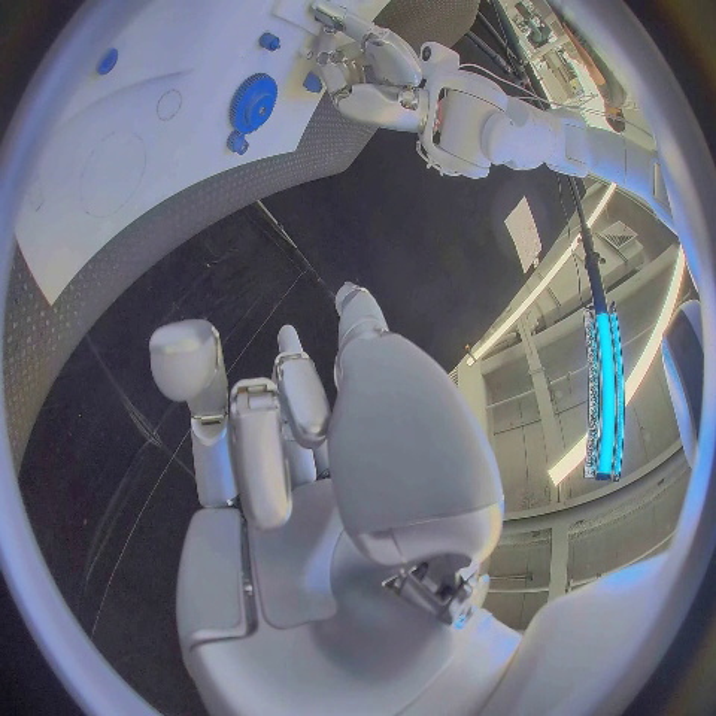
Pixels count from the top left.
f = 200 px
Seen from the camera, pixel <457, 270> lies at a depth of 92.4 cm.
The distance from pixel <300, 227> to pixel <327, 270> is 22.0 cm.
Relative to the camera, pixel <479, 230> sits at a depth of 83.0 cm.
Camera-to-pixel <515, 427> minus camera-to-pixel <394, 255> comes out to 109.2 cm.
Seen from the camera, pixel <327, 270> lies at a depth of 96.4 cm.
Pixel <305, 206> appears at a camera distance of 84.2 cm.
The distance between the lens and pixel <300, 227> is 88.2 cm.
